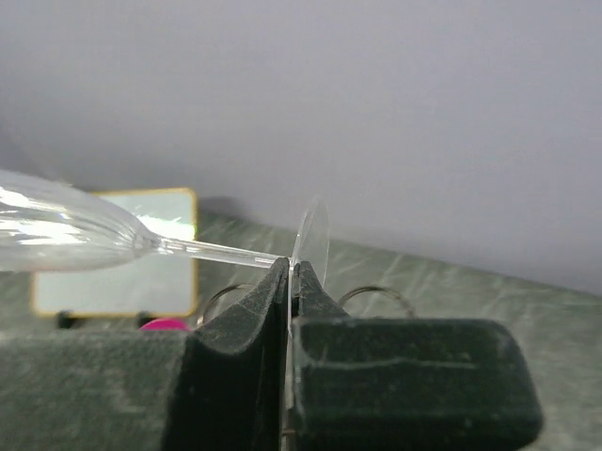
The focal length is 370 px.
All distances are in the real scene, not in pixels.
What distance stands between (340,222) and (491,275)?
0.263m

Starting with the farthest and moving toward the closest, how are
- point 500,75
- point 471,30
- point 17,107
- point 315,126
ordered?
point 17,107, point 315,126, point 500,75, point 471,30

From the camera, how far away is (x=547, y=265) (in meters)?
0.544

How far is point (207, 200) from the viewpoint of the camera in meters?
0.734

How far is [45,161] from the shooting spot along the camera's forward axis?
2.747 ft

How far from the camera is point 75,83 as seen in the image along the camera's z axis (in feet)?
1.908

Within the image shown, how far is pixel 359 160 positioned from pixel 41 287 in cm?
58.1

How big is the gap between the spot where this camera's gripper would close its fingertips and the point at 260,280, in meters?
0.516

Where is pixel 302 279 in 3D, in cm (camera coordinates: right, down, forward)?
(-0.2, 1.8, 11.8)

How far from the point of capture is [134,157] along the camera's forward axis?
27.44 inches

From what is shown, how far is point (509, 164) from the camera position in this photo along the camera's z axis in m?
0.430

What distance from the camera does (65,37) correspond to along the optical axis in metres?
0.509

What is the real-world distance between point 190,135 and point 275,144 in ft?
0.498

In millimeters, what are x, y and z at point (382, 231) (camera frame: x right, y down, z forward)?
(124, 15, 619)

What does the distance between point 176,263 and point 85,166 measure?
0.379 m

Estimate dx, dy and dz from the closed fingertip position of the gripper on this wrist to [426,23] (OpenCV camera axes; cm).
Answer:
(11.3, -20.1, 19.0)

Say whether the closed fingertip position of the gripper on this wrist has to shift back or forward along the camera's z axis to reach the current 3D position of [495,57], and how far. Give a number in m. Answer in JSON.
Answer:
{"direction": "forward", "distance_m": 0.192}

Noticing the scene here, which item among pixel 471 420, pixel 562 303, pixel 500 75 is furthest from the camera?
pixel 562 303

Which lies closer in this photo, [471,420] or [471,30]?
[471,420]

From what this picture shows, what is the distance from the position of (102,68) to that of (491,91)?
0.521 meters

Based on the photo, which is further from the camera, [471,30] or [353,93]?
[353,93]

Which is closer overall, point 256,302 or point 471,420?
point 471,420

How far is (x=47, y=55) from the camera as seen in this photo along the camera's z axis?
0.554m

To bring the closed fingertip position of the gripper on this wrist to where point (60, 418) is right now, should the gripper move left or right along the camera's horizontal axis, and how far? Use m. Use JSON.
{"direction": "left", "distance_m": 0.017}

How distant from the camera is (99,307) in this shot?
0.619 metres

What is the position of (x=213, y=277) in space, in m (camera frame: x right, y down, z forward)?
(-0.169, 0.099, 0.665)

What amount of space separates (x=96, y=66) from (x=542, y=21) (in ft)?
1.835
